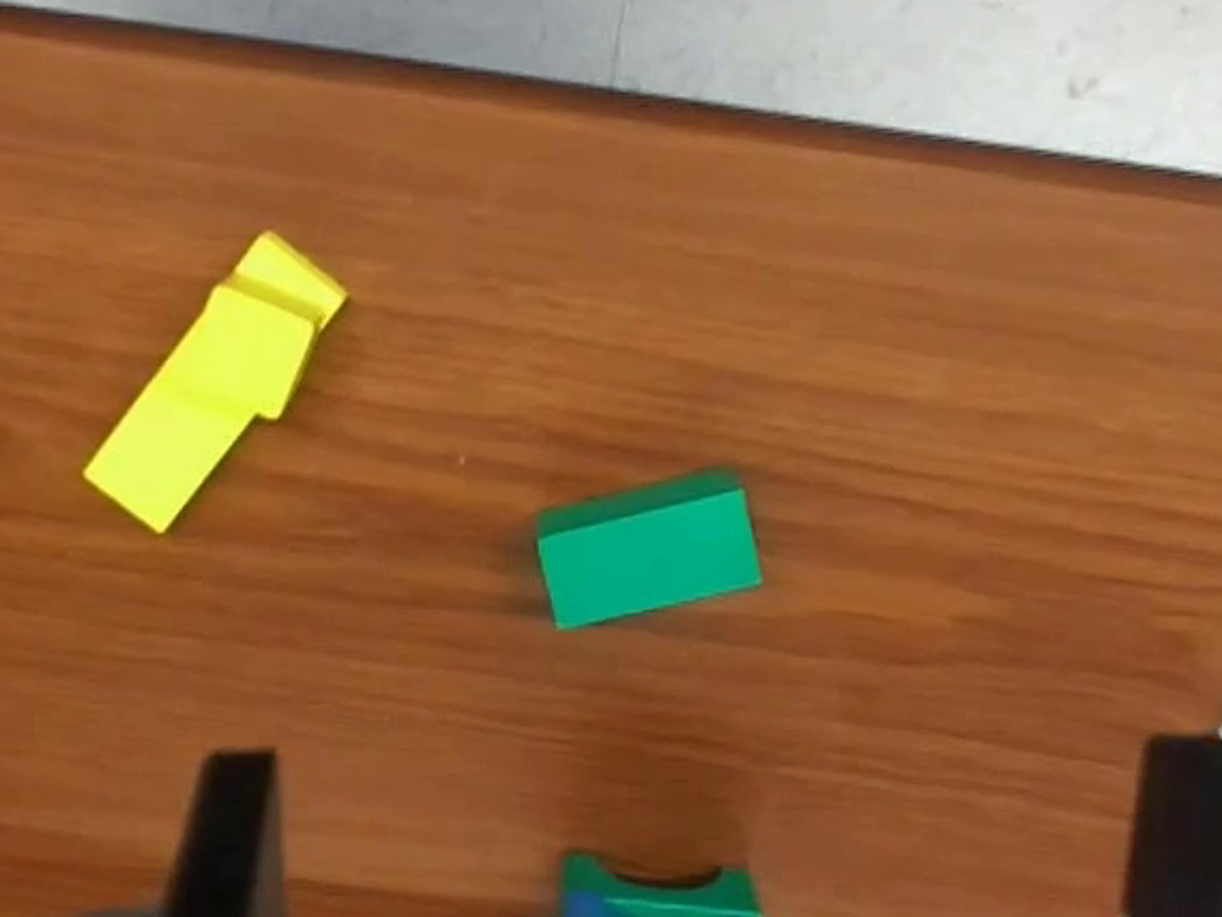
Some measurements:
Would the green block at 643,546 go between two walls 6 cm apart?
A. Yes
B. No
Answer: A
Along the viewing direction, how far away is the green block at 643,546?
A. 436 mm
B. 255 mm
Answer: A
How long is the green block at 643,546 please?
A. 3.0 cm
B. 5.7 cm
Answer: B
